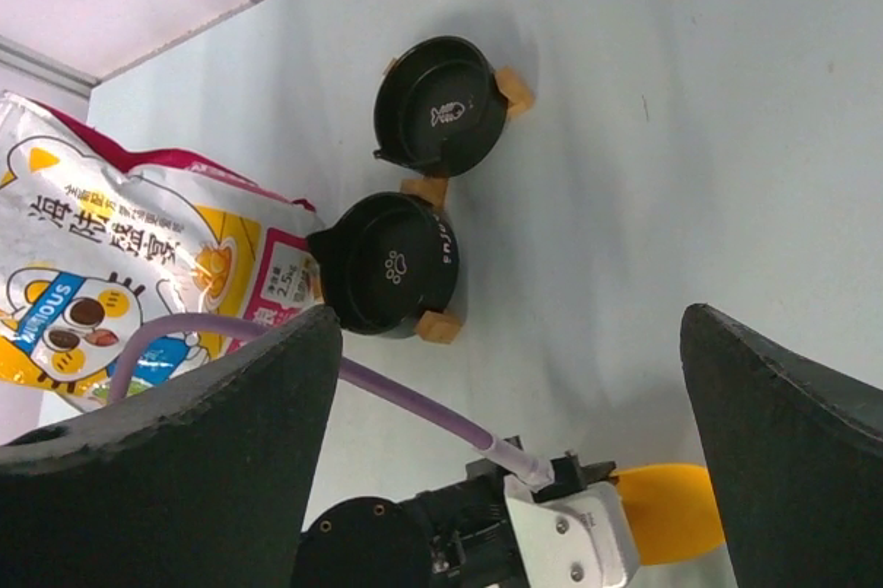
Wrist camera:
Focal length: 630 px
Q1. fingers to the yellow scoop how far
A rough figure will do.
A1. 12 inches.

